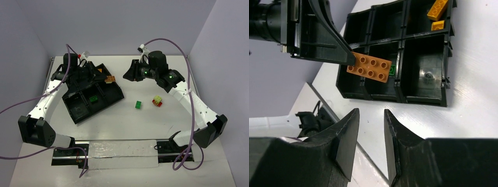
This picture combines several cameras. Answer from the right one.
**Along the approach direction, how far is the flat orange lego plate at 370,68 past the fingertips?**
Around 8.9 cm forward.

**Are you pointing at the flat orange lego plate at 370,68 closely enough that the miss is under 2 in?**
Yes.

